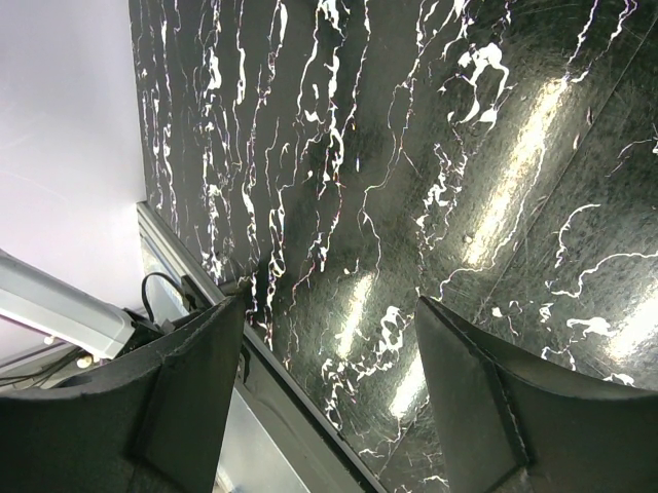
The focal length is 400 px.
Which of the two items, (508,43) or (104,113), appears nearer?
(508,43)

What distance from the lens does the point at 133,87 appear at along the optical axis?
612 mm

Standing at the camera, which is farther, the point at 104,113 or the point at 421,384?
the point at 104,113

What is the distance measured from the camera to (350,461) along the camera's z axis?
44.6 cm

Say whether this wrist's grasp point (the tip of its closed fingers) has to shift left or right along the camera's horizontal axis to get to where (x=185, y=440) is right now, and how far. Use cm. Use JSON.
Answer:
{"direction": "left", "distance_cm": 3.1}

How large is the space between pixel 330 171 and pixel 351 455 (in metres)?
0.310

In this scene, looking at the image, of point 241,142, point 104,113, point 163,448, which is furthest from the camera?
point 104,113

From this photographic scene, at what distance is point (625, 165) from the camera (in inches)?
7.07

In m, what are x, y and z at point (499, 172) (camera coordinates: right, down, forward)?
(0.093, -0.044, 0.224)

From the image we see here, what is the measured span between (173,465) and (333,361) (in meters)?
0.335

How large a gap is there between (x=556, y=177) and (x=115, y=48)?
632 mm

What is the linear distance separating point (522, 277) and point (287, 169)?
22.7cm

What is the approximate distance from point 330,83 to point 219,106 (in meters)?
0.180

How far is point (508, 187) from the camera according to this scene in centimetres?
22.3

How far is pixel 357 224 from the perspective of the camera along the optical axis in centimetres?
32.5

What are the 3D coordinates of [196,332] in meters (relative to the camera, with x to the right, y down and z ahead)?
(-0.036, 0.021, 0.105)

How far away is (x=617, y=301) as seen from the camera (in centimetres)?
19.8

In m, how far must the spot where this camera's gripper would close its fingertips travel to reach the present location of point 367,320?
0.207

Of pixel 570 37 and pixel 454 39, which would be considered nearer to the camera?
pixel 570 37

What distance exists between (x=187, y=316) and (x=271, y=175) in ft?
1.069

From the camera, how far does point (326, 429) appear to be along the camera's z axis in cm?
46.4

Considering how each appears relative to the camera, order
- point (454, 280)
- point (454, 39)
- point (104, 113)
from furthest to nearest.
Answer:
1. point (104, 113)
2. point (454, 280)
3. point (454, 39)

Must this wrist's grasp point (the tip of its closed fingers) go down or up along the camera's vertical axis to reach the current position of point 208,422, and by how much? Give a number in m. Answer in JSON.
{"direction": "down", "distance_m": 0.026}

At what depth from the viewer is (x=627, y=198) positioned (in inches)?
7.19

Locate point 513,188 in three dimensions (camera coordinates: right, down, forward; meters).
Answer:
(0.099, -0.034, 0.221)

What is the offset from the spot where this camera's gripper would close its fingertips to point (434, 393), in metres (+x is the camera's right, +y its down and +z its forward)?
(0.033, 0.024, -0.027)

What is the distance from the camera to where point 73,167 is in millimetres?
654
